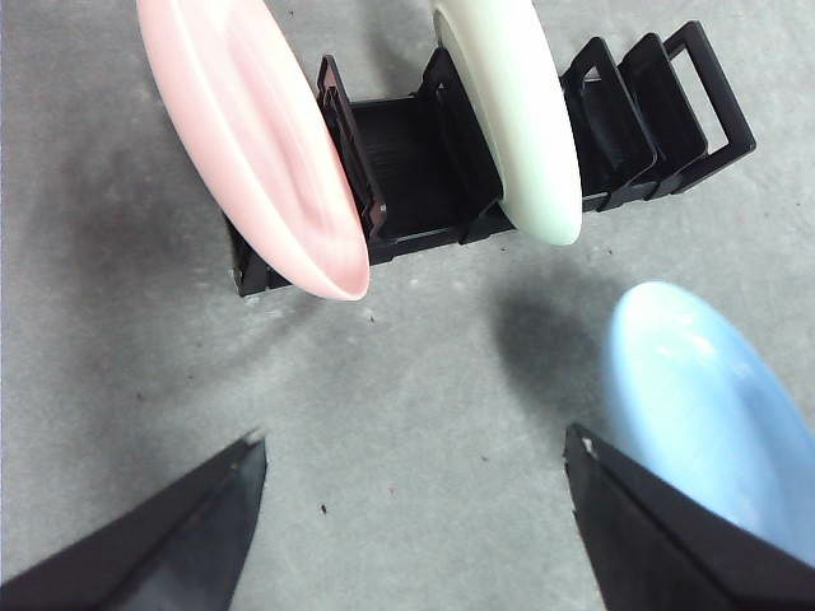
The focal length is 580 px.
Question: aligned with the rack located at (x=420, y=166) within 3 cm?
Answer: Yep

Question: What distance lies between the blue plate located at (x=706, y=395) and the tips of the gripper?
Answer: 0.331 m

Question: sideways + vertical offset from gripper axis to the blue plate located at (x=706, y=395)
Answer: Right by 0.193 m, down by 0.122 m

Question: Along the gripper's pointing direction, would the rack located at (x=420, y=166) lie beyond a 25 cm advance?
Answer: Yep

